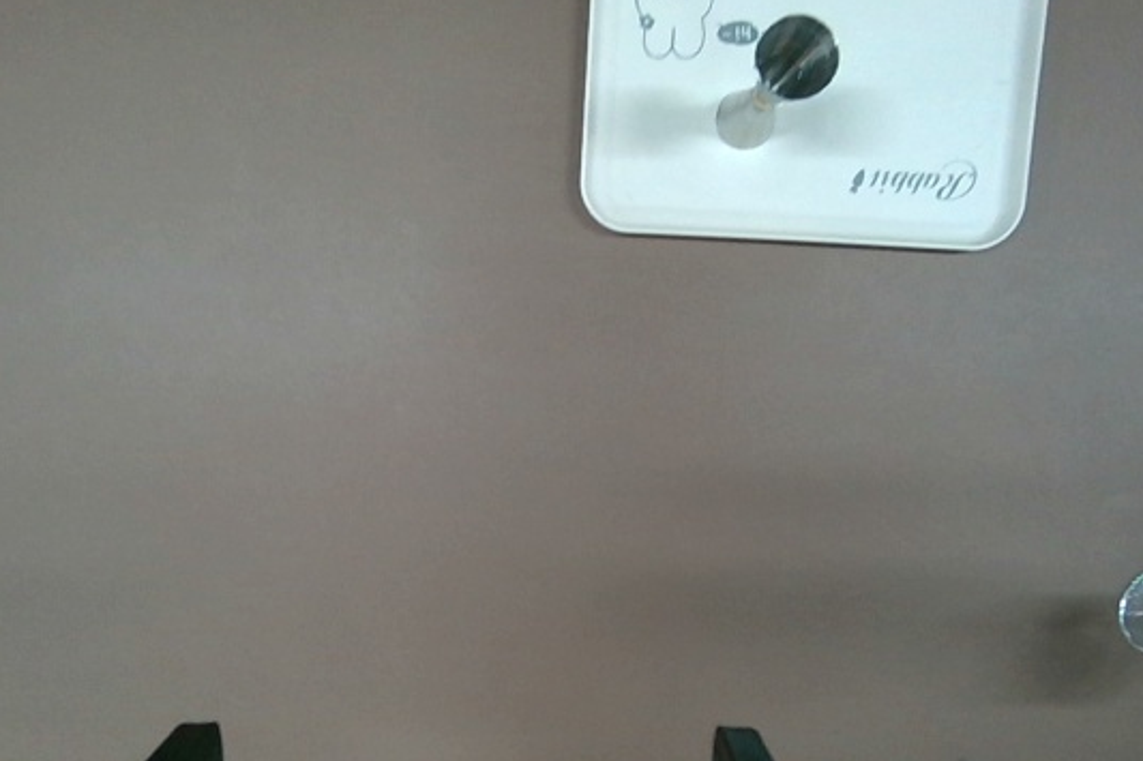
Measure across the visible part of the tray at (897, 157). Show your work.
Real size ~ 31.2 cm
Edge pixels: (586, 74), (1036, 98)
Size in the image = sqrt((1036 - 586)**2 + (98 - 74)**2) = 451 px
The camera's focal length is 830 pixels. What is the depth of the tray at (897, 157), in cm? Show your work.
Depth = focal length * real size / size in the image = 830 * 31.2 / 451 = 57.4 cm
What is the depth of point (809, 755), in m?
0.625
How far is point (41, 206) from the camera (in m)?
0.590
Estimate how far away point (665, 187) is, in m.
0.581
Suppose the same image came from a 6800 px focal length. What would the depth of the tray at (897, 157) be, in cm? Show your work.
Depth = focal length * real size / size in the image = 6800 * 31.2 / 451 = 470.4 cm
